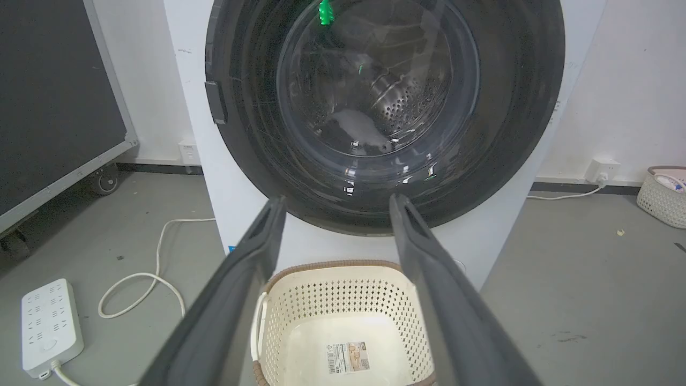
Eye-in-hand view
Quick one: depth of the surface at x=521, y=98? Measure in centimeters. 34.3 cm
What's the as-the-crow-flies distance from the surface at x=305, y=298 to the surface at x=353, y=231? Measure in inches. 7.8 in
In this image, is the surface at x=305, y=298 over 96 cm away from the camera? no
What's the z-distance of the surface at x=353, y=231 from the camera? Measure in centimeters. 48.6 cm
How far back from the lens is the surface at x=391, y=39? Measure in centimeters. 39.2 cm
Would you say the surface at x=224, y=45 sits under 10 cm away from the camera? no
